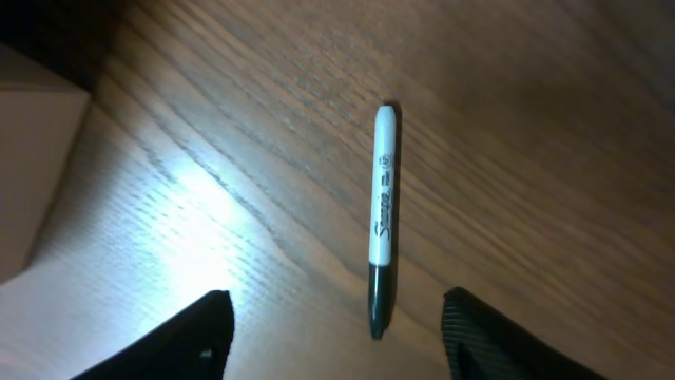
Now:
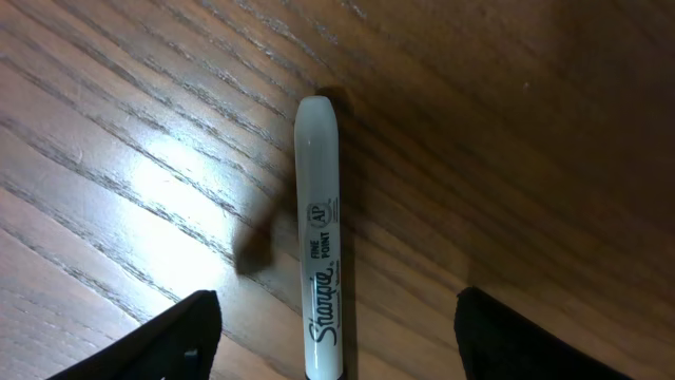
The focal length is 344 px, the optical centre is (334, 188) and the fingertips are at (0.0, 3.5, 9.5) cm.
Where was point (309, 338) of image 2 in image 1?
[374, 234]
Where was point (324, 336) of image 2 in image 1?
[383, 232]
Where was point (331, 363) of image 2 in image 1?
[385, 251]
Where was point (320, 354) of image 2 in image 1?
[380, 244]
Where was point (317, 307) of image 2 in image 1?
[381, 214]
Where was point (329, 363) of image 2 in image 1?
[384, 251]
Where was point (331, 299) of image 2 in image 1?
[388, 210]
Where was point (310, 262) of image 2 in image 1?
[379, 187]
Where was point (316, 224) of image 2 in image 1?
[384, 166]
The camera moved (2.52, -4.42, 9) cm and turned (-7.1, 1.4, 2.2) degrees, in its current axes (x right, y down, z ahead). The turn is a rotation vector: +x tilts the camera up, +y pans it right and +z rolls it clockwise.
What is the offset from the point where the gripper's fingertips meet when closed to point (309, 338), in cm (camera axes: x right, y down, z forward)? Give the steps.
In image 1: (374, 234)
Lens distortion: small
Without the rotation = (374, 234) rotated by (7.1, -1.4, -2.2) degrees = (366, 190)
Parallax in y = 190 − 338 = -148 px
Pixels from centre = 190 − 188 = 2 px
Depth = (focal length × move down − pixels from centre × move ahead) ÷ parallax = (344 × (-4.42) − 2 × 9) ÷ (-148) = (-1520.48 − 18) ÷ (-148) = -1538.48 ÷ (-148) = 10.4 cm
Right of the camera = (x − centre x) × depth ÷ focal length = (309 − 334) × 10.4 ÷ 344 = -0.8 cm
Down from the camera = (y − centre y) × depth ÷ focal length = (338 − 188) × 10.4 ÷ 344 = 4.5 cm
From the fingertips = (right, down, depth) − fingertips = (-0.8, 4.5, 10.4) − (0.0, 3.5, 9.5) = (-0.8, 1.0, 0.9) cm
Between the fingers? maybe
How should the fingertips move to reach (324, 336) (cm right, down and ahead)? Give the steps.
In image 1: (383, 232)
Lens distortion: small
Without the rotation = (383, 232) rotated by (7.1, -1.4, -2.2) degrees = (375, 187)
Parallax in y = 187 − 336 = -149 px
Pixels from centre = 187 − 188 = -1 px
Depth = (focal length × move down − pixels from centre × move ahead) ÷ parallax = (344 × (-4.42) − (-1) × 9) ÷ (-149) = (-1520.48 − (-9)) ÷ (-149) = -1511.48 ÷ (-149) = 10.1 cm
Right of the camera = (x − centre x) × depth ÷ focal length = (324 − 334) × 10.1 ÷ 344 = -0.3 cm
Down from the camera = (y − centre y) × depth ÷ focal length = (336 − 188) × 10.1 ÷ 344 = 4.3 cm
From the fingertips = (right, down, depth) − fingertips = (-0.3, 4.3, 10.1) − (0.0, 3.5, 9.5) = (-0.3, 0.8, 0.6) cm
Between the fingers? maybe
